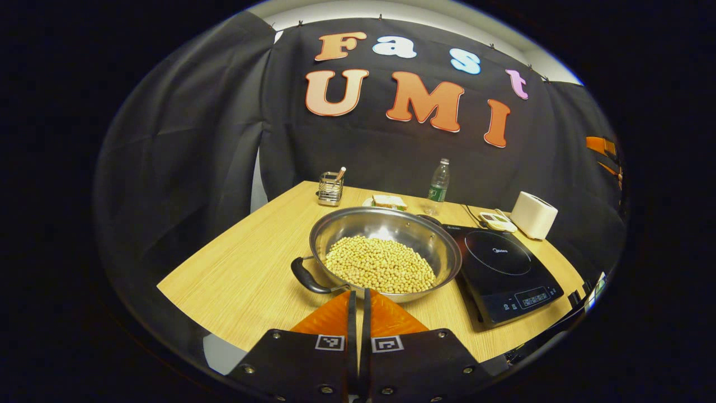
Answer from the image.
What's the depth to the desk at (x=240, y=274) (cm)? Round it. Around 24 centimeters
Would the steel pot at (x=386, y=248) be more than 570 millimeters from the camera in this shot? No
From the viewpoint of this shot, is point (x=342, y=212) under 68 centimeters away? Yes
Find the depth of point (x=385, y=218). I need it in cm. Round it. Around 40 centimeters
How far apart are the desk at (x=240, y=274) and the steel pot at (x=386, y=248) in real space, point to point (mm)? Around 292 millimeters
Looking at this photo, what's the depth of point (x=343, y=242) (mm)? Around 358 millimeters
